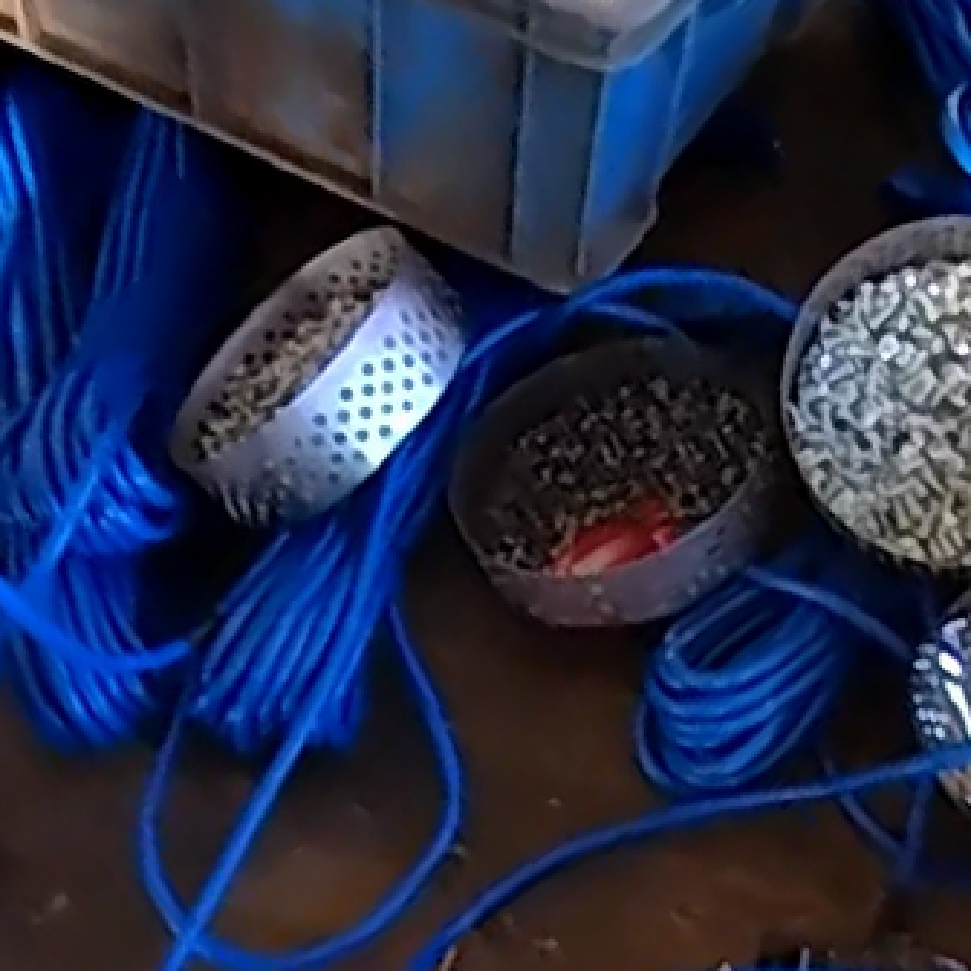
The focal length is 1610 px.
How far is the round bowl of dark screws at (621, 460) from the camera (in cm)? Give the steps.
Opposite edges: (450, 482), (790, 482)
True size ≈ 14.1 cm
Apparent size = 790 - 450 = 340 px
Distance = focal length · true size / apparent size = 1610 · 14.1 / 340 = 66.8 cm
